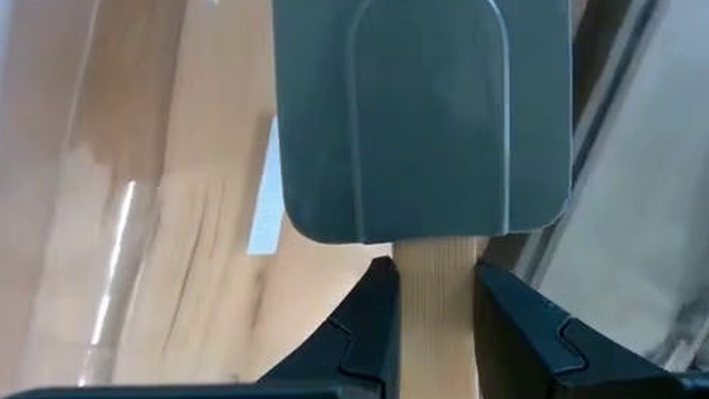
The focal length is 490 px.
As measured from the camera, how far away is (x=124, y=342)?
15.4cm

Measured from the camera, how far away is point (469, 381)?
0.098m

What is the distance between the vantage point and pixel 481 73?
0.088m

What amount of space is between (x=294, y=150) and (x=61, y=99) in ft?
0.224

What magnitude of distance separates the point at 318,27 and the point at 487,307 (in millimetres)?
59

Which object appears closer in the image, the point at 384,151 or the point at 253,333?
the point at 384,151

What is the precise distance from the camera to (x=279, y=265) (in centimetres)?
16.6

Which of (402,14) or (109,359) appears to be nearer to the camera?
(402,14)

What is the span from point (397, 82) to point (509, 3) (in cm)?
2.6

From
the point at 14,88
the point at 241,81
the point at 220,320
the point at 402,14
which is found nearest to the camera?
the point at 402,14

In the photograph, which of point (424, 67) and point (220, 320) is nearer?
point (424, 67)

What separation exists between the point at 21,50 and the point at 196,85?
0.123 feet

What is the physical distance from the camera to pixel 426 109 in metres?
0.088

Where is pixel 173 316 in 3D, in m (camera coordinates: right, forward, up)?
(-0.056, 0.157, -0.036)

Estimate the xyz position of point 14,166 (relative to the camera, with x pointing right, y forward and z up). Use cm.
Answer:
(-8.2, 12.4, 0.8)

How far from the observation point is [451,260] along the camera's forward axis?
0.095 m

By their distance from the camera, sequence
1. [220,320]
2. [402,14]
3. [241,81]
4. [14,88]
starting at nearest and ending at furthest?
1. [402,14]
2. [14,88]
3. [241,81]
4. [220,320]

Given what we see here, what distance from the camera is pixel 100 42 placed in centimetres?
12.2

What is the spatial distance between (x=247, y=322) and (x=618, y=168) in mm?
175

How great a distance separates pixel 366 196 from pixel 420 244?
0.014 meters

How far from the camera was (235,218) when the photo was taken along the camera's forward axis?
0.153 metres

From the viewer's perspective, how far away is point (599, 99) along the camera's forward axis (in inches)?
7.16

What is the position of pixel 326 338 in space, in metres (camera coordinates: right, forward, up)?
(-0.004, 0.070, -0.020)
